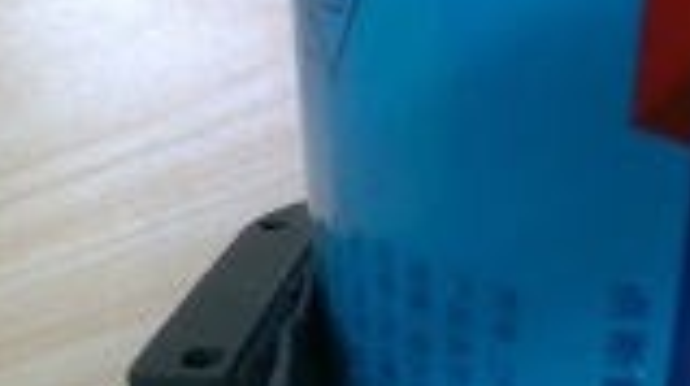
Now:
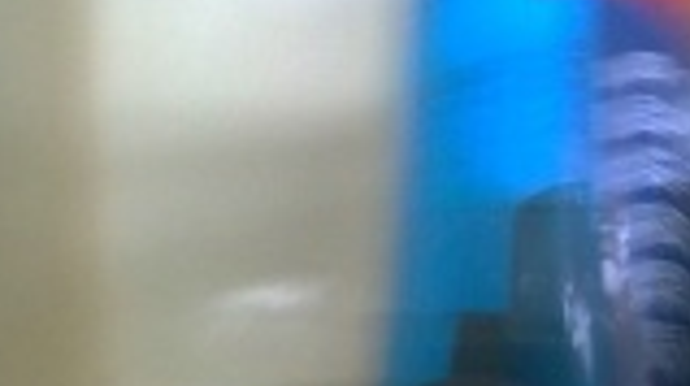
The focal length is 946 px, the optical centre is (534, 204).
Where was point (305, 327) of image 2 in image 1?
out of view
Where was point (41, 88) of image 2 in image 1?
out of view
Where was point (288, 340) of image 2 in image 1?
out of view
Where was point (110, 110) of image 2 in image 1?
out of view
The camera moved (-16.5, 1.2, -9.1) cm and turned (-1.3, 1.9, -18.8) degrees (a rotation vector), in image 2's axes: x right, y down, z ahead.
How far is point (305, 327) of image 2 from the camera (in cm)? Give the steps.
Same point in image 1: out of view, so can't triangulate
Depth by eye ≈ 26.9 cm
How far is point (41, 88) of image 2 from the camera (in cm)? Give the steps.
Same point in image 1: out of view, so can't triangulate
Depth by eye ≈ 24.1 cm
